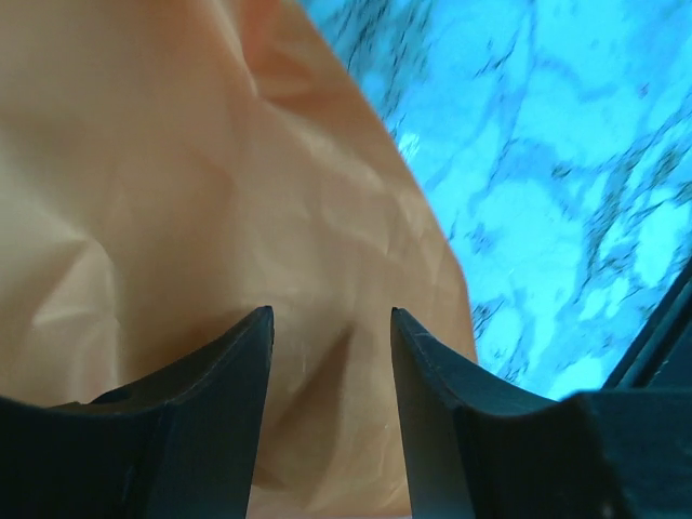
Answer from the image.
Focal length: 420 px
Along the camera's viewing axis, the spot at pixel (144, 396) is 0.07 m out.
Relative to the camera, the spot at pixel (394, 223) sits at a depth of 0.20 m.
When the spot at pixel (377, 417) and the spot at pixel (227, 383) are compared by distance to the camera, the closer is the spot at pixel (227, 383).
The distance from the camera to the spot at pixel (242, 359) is 0.11 m.
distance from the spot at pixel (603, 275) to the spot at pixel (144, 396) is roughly 0.26 m
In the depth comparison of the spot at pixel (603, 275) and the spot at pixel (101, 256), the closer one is the spot at pixel (101, 256).
